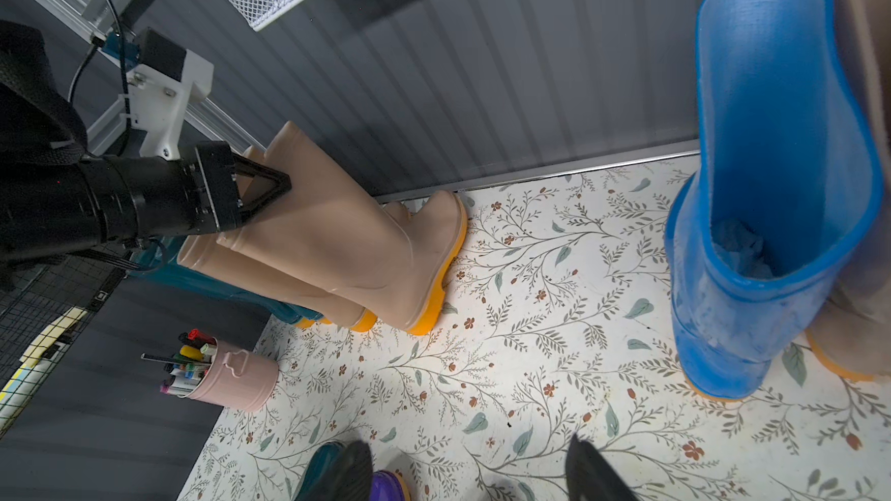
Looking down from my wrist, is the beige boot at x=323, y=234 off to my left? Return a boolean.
True
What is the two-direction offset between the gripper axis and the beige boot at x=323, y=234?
6.8 inches to the left; 2.2 inches down.
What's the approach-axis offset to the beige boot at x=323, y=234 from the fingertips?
~11.8 inches.
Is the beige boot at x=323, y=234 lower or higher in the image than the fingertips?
Higher.
